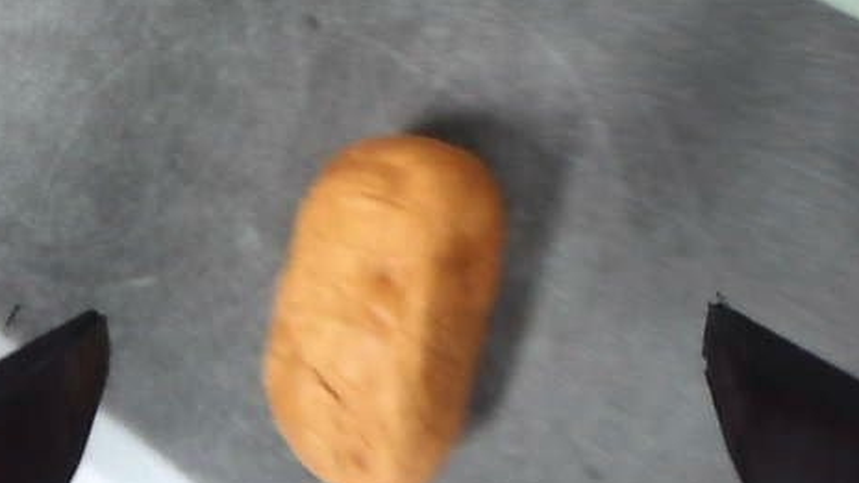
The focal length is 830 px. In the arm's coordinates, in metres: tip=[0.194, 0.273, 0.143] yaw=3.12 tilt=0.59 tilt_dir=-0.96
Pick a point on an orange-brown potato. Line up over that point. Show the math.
Orange-brown potato: at (387, 311)
Where the gripper would land: (557, 284)
Error right in the picture: about -0.030 m
Error up in the picture: about -0.004 m
Picture right, in the arm's axes = (cos(yaw), sin(yaw)) = (cos(3.12), sin(3.12)) = (-1.000, 0.022)
Picture up, in the arm's axes = (-sin(yaw), cos(yaw)) = (-0.022, -1.000)
Move = error right * picture right + error up * picture up = -0.030 * (-1.000, 0.022) + (-0.004) * (-0.022, -1.000) = (0.030, 0.003) m
Goal = tip + move = (0.194, 0.273) + (0.030, 0.003) = (0.224, 0.276) m
Length of the move = sqrt(0.030^2 + 0.003^2) = 0.030 m
Lined up before moving (within 0.02 m)? 0.030 >= 0.02, so no
